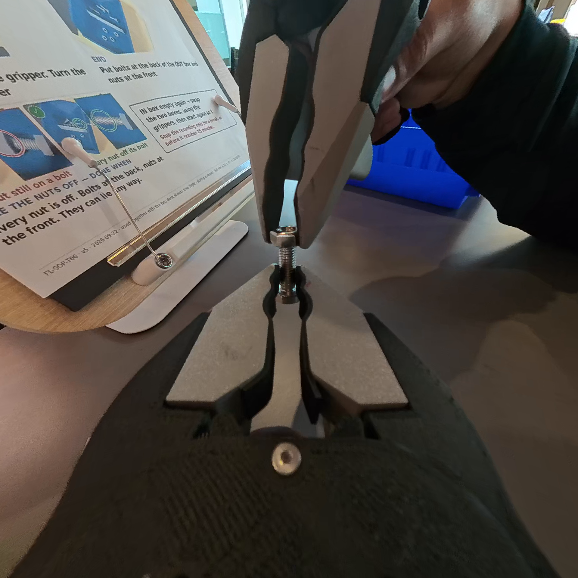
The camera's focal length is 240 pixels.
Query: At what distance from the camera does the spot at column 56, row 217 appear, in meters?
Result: 0.146 meters.
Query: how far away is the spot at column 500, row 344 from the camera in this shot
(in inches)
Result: 8.1 inches.
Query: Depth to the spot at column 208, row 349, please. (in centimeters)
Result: 7.9 centimeters.
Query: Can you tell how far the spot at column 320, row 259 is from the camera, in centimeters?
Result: 30.8 centimeters.
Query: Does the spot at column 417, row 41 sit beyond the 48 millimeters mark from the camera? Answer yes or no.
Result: Yes.
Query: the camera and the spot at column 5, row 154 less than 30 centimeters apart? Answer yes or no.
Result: Yes.
